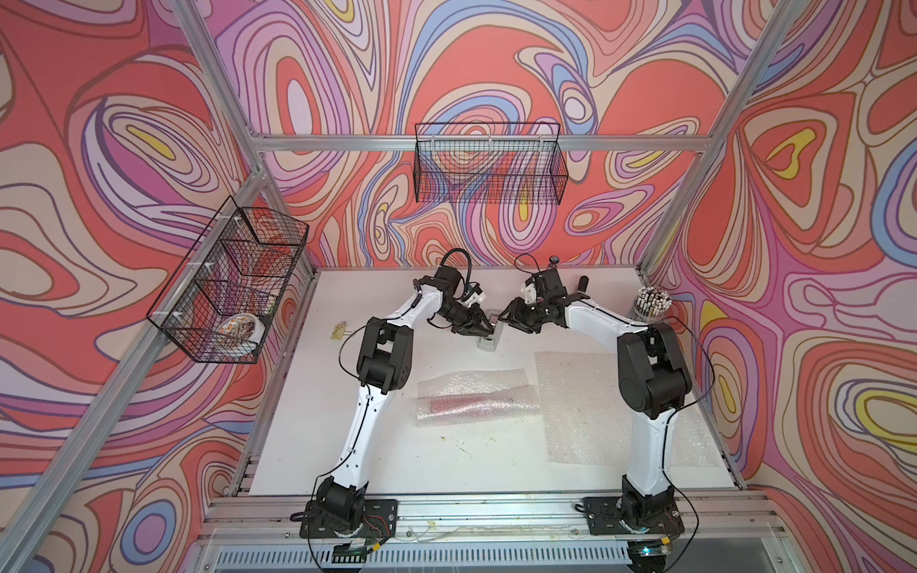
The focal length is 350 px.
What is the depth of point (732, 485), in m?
0.80
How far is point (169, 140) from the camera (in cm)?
67.4
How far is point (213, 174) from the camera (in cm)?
79.6
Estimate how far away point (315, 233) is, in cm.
114.7
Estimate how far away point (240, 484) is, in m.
0.82
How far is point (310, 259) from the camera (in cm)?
121.3
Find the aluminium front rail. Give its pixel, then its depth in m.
(545, 535), 0.734 m
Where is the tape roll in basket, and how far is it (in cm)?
(238, 325), 73.6 cm
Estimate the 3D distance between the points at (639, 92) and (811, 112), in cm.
32.9
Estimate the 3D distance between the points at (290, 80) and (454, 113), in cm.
38.9
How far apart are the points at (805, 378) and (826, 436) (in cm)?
10.4
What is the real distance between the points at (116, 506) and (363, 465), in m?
0.39
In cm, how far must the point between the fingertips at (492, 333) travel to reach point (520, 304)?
13.6
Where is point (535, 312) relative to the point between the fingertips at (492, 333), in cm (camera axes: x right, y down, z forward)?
9.4, -6.2, -12.6
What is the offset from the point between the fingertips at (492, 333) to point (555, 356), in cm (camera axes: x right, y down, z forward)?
17.9, 6.7, 0.5
